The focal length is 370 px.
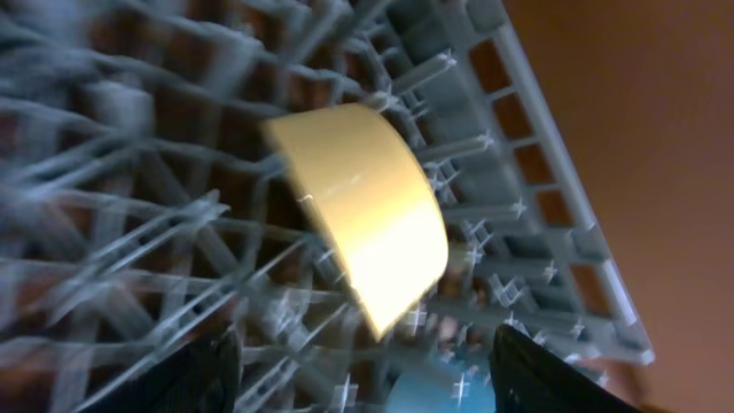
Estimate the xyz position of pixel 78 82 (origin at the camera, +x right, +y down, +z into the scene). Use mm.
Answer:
(-149, -65, 193)

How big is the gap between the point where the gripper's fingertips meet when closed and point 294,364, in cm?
16.8

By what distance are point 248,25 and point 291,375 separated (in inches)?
9.13

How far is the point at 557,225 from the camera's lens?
1.010 feet

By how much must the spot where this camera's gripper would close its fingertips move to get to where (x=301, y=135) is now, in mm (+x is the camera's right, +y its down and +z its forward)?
(-26, -64, 62)

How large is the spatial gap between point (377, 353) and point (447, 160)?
0.17 m

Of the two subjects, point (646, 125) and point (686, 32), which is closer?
point (686, 32)

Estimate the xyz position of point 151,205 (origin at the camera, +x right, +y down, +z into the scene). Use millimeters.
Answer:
(-119, 0, 208)

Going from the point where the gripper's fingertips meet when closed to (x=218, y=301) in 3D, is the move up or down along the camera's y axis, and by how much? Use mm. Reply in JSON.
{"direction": "down", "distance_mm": 22}

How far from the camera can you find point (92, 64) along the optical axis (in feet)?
0.65

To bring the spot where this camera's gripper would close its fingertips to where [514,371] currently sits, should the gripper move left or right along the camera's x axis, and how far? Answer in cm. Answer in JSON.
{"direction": "right", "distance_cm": 3.3}

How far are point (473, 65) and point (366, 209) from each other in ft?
0.65

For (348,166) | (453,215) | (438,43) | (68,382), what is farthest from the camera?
(453,215)

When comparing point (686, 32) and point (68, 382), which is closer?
point (68, 382)

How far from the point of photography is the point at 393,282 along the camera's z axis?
16.2 centimetres

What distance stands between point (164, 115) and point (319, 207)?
0.437ft

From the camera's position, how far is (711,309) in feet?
1.22

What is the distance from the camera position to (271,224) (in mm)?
243

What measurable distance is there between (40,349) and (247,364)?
101 millimetres

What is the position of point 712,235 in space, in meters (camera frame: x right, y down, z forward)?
(0.315, 0.027, 0.333)

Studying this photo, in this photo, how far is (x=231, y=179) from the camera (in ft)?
0.77

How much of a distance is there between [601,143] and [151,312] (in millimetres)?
388

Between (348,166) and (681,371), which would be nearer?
(348,166)

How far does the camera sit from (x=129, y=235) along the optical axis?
201mm

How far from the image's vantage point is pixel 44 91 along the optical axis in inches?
7.24

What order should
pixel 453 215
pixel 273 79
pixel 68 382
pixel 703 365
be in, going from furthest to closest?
pixel 703 365, pixel 453 215, pixel 273 79, pixel 68 382

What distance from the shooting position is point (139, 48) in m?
0.21
